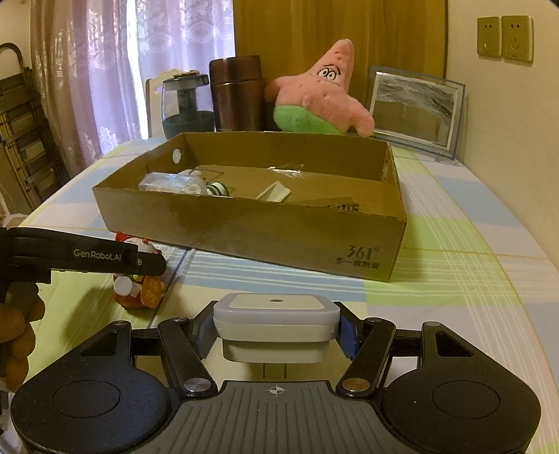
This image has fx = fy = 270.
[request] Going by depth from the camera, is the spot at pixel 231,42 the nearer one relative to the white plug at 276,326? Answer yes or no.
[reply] No.
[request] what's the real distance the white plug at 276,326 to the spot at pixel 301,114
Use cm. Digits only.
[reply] 45.0
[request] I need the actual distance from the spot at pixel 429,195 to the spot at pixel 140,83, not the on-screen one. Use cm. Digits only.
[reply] 160.7
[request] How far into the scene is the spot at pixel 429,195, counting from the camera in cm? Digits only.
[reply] 34.9
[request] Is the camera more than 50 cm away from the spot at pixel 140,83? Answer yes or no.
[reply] Yes.
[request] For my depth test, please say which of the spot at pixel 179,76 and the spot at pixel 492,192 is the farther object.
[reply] spot at pixel 179,76
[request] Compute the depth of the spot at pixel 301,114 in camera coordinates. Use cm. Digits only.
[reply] 47.4
